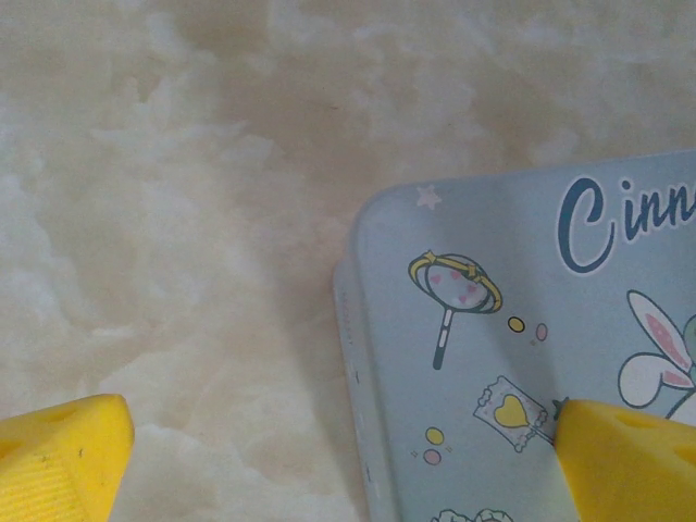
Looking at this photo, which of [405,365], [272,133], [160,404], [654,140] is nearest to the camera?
[405,365]

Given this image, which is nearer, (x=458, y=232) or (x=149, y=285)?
(x=458, y=232)

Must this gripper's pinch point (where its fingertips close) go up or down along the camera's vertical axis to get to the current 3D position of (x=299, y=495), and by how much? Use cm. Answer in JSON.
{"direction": "down", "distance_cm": 5.0}

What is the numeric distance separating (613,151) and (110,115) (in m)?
0.218

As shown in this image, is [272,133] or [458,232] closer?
[458,232]

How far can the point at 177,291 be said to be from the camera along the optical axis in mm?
161

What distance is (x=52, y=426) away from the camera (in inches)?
2.97

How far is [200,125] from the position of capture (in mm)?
173

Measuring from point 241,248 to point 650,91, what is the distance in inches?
7.97

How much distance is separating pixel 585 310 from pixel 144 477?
0.151 metres

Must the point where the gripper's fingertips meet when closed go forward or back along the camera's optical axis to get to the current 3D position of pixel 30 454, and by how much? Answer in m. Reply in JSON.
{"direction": "back", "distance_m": 0.027}

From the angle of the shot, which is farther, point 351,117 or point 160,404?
point 351,117

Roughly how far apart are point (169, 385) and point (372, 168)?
0.116 m

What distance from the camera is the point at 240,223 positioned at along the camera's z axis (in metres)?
0.168

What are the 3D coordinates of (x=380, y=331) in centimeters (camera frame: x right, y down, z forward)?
(0.8, 1.4, 9.2)

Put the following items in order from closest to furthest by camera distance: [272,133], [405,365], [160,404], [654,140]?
[405,365], [160,404], [272,133], [654,140]

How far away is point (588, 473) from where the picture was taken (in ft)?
0.276

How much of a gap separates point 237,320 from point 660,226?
13.5 cm

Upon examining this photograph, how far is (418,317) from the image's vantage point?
94mm

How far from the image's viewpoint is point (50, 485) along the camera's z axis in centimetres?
7.1

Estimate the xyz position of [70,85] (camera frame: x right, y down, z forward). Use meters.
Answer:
(-0.108, -0.072, 0.169)

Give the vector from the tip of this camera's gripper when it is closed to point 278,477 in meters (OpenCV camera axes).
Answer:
(-0.023, 0.043, 0.061)

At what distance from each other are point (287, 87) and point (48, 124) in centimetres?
9.5

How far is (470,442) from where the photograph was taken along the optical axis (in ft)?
0.299

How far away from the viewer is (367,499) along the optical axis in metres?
0.157

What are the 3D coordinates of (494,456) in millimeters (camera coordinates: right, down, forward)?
(33, 41, 91)

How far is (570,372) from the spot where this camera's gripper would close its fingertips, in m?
0.052
